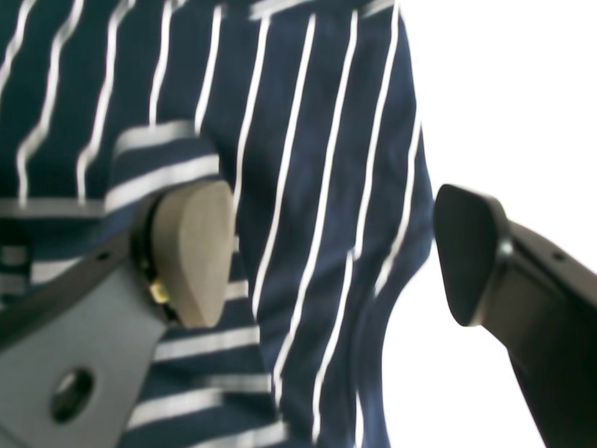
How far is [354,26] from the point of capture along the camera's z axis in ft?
0.697

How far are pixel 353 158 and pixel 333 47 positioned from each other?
71 mm

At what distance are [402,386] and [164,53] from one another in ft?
0.815

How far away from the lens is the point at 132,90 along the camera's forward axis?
203mm

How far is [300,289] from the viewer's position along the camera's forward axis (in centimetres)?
20.9

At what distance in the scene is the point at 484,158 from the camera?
219 millimetres

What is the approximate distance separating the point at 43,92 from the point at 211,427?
8.28 inches

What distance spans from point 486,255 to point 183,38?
20.5cm

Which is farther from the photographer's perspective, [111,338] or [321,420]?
[321,420]

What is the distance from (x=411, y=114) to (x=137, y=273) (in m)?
0.193

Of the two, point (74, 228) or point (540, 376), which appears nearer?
point (540, 376)

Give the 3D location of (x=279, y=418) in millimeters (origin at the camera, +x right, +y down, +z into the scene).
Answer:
(-11, 118, 209)

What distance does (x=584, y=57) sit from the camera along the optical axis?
227mm

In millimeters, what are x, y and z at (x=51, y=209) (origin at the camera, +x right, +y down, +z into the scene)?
(-135, -8, 201)

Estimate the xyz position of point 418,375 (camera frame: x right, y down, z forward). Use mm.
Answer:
(78, 99, 216)

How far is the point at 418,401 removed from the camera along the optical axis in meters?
0.215

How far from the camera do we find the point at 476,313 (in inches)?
3.03

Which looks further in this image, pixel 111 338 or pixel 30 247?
pixel 30 247

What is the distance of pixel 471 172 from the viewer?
0.219 meters

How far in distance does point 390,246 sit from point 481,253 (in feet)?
0.458

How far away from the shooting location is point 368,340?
0.213m
